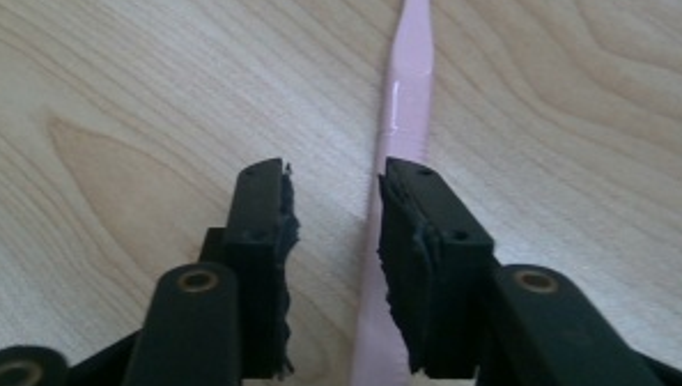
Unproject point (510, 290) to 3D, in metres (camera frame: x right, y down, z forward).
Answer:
(0.023, 0.013, 0.072)

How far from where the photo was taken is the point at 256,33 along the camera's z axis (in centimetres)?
14.7

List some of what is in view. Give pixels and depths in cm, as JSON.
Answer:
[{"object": "pink plastic toothbrush", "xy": [407, 93], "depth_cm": 14.4}]

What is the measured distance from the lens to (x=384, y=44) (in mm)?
148

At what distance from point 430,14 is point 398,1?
11 mm

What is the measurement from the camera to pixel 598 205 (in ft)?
0.46

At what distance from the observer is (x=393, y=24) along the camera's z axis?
150mm

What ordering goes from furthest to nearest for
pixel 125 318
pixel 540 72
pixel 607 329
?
pixel 540 72, pixel 125 318, pixel 607 329

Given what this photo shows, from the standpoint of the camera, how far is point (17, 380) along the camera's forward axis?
0.05 m

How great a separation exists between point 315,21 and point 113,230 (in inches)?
3.32

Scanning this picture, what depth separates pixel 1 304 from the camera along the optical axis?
0.406 ft

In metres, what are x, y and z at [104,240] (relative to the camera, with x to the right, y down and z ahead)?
(-0.064, 0.013, 0.129)

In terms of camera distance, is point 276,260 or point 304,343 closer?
point 276,260

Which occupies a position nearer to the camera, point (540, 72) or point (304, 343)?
point (304, 343)

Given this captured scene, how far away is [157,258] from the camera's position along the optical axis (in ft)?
0.42

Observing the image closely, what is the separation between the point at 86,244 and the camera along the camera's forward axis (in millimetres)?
129

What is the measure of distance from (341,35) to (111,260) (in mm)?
91
